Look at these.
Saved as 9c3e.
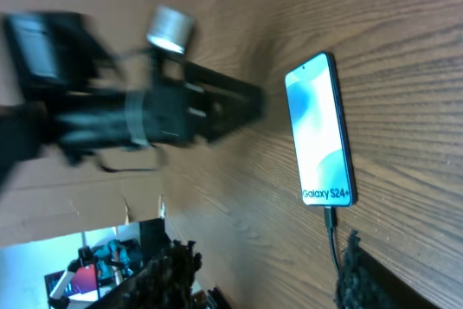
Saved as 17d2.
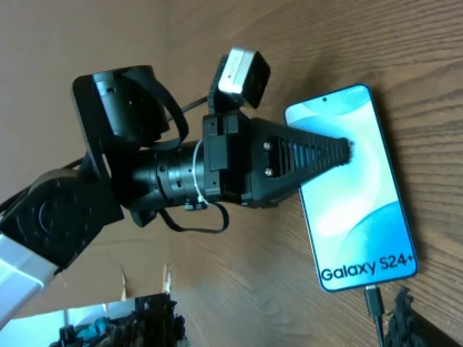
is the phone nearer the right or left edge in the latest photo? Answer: right
